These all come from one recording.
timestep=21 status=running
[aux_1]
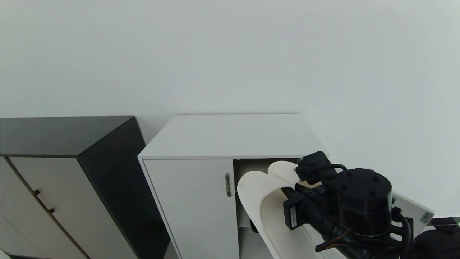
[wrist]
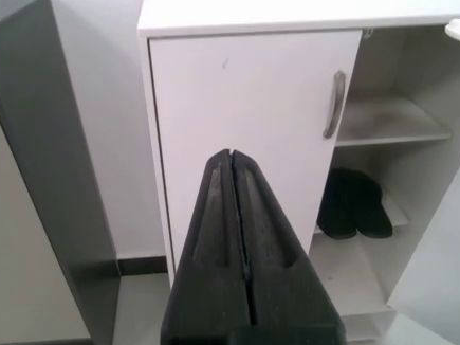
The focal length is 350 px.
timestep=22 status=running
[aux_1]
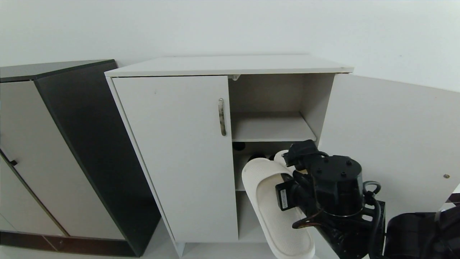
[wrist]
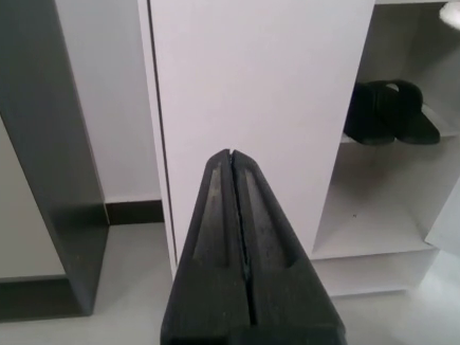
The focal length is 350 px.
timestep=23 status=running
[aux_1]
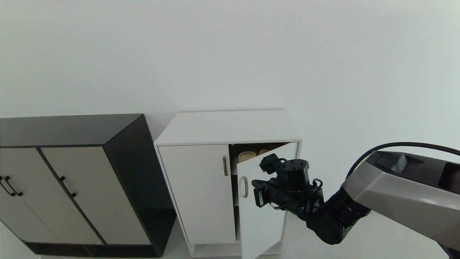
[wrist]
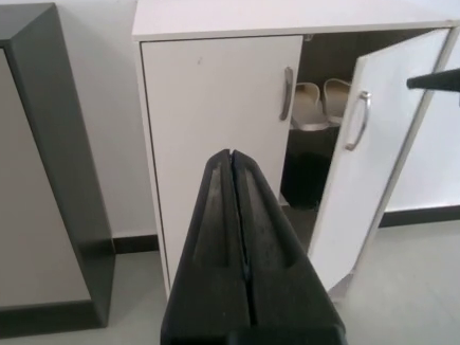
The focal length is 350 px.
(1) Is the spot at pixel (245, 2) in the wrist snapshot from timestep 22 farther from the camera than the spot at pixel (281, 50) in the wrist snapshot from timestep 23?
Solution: no
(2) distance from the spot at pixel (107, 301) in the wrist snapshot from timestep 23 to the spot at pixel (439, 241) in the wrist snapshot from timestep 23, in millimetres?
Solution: 983 millimetres
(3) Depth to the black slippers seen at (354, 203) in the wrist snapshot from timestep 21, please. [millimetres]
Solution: 668 millimetres
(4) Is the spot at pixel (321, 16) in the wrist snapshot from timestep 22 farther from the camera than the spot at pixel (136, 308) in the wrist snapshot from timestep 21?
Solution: no
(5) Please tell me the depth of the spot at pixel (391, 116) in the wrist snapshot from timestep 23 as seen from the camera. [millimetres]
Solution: 556 millimetres
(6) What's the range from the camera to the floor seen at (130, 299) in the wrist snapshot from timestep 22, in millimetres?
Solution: 651 millimetres
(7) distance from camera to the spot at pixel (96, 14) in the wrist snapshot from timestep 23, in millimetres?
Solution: 653 millimetres
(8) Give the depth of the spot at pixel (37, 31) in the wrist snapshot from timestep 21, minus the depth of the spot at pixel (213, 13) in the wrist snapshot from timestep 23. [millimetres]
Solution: -71 millimetres
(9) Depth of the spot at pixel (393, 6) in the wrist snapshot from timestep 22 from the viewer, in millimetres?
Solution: 605 millimetres
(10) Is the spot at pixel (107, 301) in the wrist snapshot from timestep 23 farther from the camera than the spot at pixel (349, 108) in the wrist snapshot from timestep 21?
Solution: yes
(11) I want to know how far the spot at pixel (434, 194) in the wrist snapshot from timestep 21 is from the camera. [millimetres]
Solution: 587 millimetres
